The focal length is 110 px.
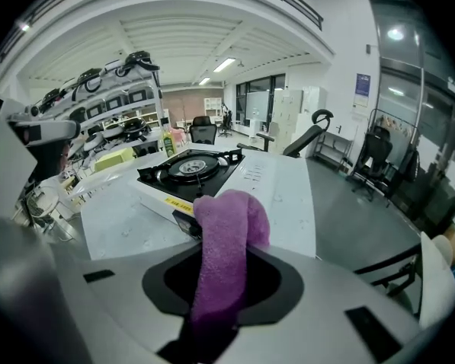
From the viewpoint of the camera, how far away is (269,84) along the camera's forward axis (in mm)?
3352

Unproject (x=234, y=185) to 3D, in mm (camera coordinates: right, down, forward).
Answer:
(14, 6, 214)

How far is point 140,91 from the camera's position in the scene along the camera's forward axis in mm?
944

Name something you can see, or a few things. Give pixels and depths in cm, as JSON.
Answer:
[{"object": "purple cloth", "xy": [226, 239], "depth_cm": 7.8}]

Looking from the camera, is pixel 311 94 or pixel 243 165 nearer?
pixel 243 165

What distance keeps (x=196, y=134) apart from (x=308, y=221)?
2.144 m

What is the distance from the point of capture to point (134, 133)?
3.605 ft

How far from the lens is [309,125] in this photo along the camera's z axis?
2.136 m

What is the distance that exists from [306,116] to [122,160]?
389.4 cm

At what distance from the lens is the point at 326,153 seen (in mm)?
2221

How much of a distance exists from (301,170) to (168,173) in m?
0.455

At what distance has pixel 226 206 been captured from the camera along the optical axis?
0.312ft

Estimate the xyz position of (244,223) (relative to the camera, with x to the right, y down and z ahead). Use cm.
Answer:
(1.3, 3.2, 8.8)

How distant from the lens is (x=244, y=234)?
0.083 m

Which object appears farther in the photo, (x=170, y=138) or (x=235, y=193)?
(x=170, y=138)

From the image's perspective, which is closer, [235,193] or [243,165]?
[235,193]

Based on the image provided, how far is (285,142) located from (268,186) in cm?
322.0

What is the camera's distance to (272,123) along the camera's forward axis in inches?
116.44
